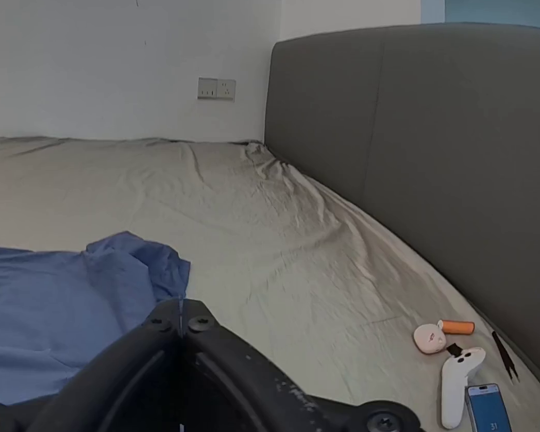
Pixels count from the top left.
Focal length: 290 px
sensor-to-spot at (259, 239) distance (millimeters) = 612
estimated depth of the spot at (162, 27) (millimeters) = 999
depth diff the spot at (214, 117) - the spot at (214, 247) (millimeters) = 723
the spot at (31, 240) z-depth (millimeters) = 422
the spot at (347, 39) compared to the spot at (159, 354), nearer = spot at (159, 354)
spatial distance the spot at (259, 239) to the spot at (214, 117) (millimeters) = 863
